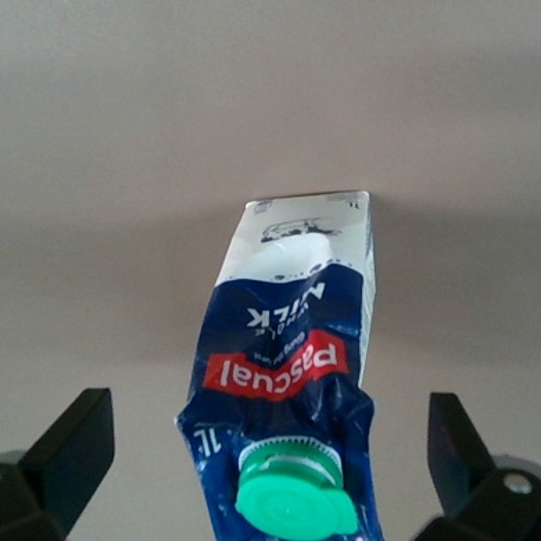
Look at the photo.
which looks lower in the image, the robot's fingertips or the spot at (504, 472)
The spot at (504, 472) is lower in the image.

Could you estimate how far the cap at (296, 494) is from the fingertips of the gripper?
It measures 2.6 cm.

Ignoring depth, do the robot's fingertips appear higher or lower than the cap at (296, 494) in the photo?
The robot's fingertips are higher in the photo.

